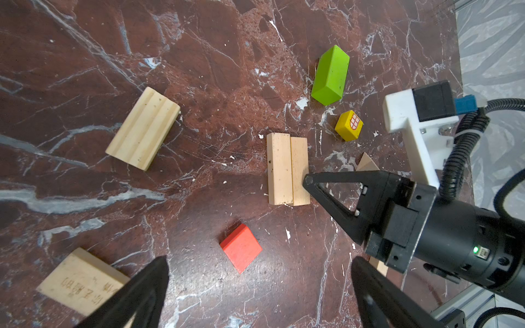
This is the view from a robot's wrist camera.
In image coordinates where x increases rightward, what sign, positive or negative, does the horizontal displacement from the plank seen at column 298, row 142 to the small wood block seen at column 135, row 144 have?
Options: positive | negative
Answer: negative
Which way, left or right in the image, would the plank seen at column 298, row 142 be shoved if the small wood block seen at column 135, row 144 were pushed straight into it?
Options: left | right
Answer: right
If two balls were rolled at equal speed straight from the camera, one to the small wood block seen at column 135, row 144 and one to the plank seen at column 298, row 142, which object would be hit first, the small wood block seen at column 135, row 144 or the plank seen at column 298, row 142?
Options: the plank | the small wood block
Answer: the small wood block
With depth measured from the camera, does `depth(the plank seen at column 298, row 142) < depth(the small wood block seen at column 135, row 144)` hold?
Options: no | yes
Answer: no
